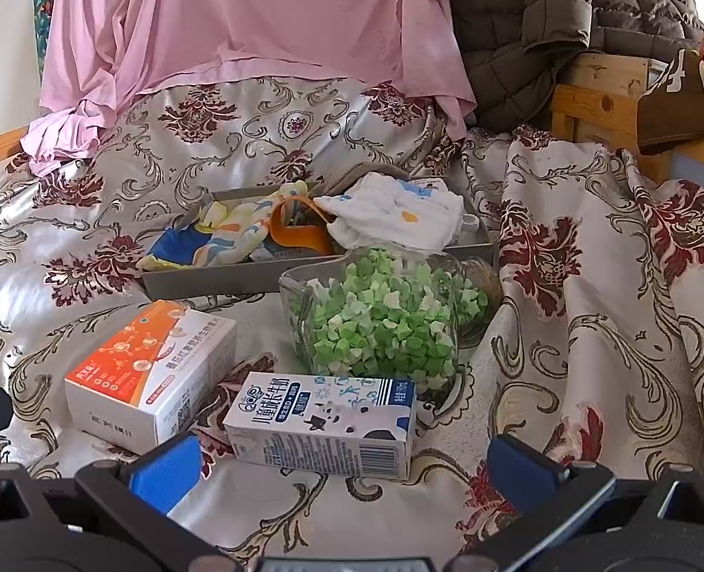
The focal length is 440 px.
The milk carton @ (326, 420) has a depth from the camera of 9.8 in.
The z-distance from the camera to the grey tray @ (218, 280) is 16.5 in.
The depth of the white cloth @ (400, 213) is 16.0 in.
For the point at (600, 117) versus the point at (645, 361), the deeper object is the point at (600, 117).
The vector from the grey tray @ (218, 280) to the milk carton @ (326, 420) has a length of 8.7 in.
